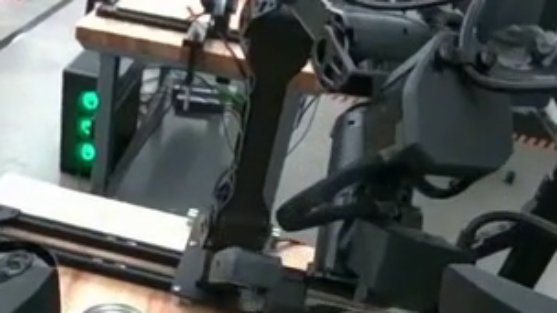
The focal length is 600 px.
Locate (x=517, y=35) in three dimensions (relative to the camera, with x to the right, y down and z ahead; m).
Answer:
(1.163, -0.591, 3.143)

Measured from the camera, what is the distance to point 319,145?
10.362ft

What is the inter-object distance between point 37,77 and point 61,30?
2.581 ft

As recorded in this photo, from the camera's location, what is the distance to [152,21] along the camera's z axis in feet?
5.96

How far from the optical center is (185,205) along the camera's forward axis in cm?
231.0

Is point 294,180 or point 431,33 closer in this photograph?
point 431,33

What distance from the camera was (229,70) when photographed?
175.0 cm

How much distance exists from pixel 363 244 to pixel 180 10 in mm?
1708

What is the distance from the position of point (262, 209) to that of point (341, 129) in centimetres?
33.7

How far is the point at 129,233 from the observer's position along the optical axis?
905 millimetres

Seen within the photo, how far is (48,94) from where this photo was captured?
3031mm

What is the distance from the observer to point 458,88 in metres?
0.33

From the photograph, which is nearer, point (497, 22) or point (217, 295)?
point (217, 295)

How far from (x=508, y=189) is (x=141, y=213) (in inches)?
102.97

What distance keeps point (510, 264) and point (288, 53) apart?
0.39 metres

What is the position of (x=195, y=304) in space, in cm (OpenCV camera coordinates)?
(-11.8, 20.7, 81.1)

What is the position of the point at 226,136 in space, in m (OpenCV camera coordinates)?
(-0.261, -0.094, 2.861)

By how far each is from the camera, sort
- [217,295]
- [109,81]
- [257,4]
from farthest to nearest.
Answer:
1. [109,81]
2. [217,295]
3. [257,4]

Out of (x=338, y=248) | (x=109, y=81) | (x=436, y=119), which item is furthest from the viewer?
(x=109, y=81)

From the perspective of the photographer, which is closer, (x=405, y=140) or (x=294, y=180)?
(x=405, y=140)

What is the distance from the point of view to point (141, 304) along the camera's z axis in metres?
0.79

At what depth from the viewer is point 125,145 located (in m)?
2.51

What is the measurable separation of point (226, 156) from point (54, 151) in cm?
77.5
